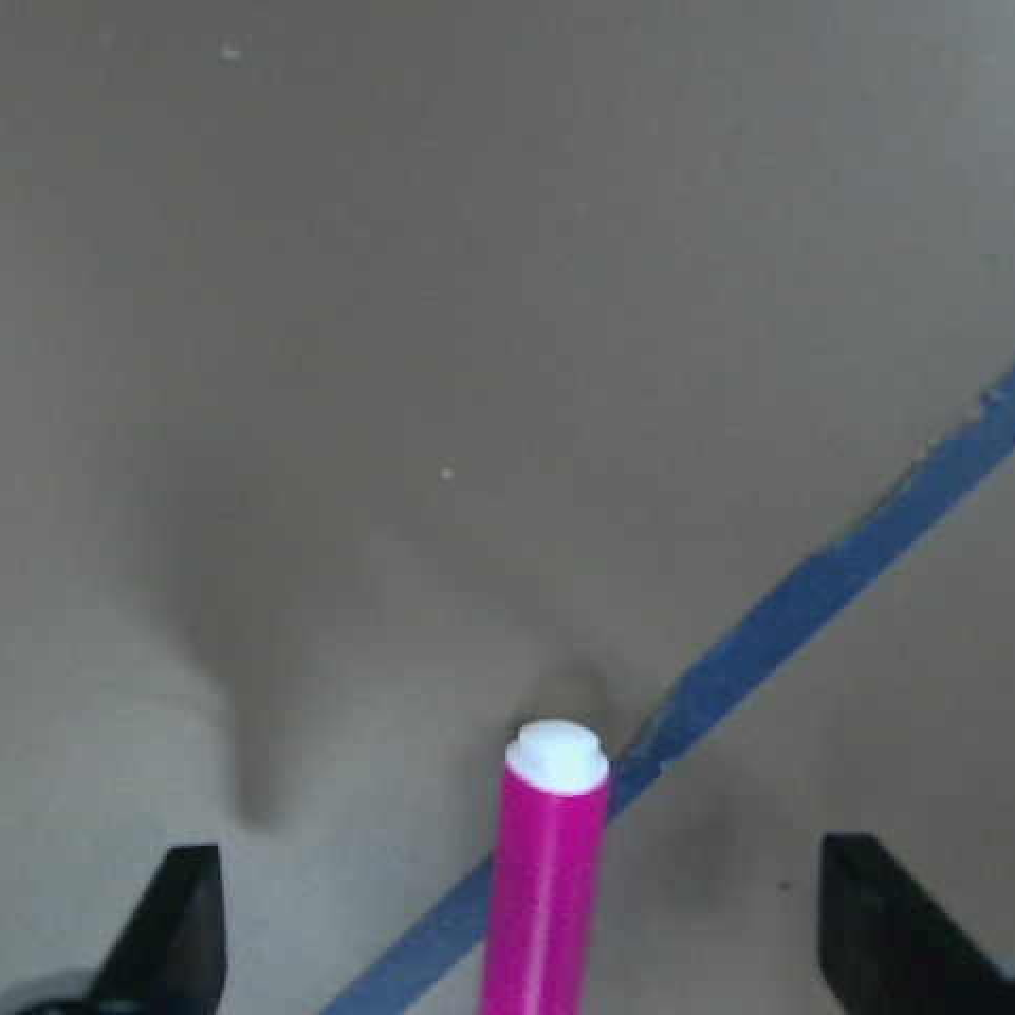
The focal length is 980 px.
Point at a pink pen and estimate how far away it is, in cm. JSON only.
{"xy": [542, 878], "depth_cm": 14.3}
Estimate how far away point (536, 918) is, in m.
0.145
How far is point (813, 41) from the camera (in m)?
0.132
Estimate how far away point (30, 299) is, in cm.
13.9
